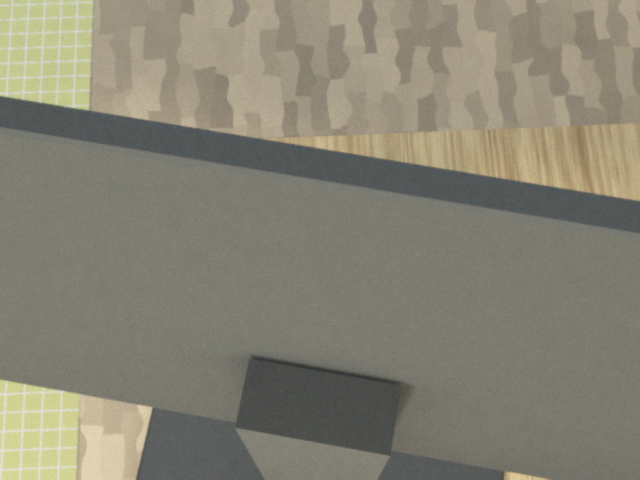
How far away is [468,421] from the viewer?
41.2 centimetres

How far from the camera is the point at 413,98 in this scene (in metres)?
0.704

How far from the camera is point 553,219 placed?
0.192 m

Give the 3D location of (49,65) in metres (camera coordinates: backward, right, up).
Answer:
(-1.504, -0.402, 0.259)

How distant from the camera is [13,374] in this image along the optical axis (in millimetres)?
523

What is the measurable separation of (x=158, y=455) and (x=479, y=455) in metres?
0.214

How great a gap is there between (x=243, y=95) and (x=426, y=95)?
0.128 metres

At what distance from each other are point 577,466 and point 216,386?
175 millimetres

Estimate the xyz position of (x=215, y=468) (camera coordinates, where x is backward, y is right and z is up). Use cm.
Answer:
(-61.4, -6.3, -13.9)

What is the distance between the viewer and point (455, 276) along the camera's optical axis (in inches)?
9.17

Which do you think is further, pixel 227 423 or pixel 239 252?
pixel 227 423

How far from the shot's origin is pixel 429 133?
0.695 m

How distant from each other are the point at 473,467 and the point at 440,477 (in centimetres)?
2.1

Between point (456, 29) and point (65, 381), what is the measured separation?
0.380 m

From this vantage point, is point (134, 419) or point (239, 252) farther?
point (134, 419)

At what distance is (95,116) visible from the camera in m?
0.199

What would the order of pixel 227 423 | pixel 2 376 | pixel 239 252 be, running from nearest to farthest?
pixel 239 252 → pixel 2 376 → pixel 227 423

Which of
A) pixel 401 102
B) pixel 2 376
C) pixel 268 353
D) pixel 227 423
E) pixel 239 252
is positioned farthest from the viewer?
pixel 401 102

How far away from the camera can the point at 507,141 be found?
693mm

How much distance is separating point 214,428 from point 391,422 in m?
0.287

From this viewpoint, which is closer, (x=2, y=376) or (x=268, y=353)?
(x=268, y=353)

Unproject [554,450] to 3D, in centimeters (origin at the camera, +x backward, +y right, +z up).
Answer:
(-44.3, 10.3, -9.2)

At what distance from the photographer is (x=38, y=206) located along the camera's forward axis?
239 mm
